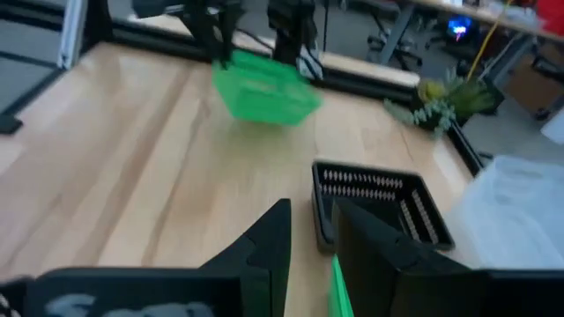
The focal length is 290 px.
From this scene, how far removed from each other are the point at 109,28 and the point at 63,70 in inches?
5.42

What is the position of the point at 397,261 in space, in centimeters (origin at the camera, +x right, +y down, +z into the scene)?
(2.4, 2.2, 6.0)

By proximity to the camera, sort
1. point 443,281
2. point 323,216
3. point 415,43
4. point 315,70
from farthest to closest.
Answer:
point 415,43
point 315,70
point 323,216
point 443,281

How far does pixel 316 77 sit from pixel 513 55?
114.33 inches

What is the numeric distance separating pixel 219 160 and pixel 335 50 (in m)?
2.81

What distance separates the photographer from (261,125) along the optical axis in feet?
1.55

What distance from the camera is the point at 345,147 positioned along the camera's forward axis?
0.48 metres

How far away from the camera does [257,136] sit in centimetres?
45.3

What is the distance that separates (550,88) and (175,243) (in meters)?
3.68

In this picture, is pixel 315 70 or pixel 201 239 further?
pixel 315 70

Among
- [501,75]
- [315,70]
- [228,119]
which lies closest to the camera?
[228,119]

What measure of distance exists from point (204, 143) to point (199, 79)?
173 millimetres

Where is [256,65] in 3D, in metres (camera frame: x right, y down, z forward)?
(-0.045, -0.155, 0.467)

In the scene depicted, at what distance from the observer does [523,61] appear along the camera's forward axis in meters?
2.90

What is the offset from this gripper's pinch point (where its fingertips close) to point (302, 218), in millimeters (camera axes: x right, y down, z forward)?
(14, 57, 255)

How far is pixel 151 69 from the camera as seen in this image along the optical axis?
51.5 cm

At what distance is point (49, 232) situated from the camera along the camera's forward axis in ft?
0.92

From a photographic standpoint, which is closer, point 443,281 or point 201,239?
point 443,281

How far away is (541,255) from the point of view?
0.37 m

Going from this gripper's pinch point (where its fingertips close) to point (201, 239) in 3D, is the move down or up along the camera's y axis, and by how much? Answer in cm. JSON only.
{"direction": "down", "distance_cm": 6.9}

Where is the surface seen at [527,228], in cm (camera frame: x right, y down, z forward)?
(33.8, 9.5, 39.1)

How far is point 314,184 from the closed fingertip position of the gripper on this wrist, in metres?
0.23

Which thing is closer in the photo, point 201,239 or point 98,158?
point 201,239

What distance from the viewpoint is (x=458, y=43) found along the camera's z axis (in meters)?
3.28

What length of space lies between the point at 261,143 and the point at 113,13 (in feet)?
1.43

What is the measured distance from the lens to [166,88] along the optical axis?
1.588 feet

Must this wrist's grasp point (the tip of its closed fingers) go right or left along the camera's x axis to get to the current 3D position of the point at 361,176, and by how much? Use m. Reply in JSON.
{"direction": "right", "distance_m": 0.094}
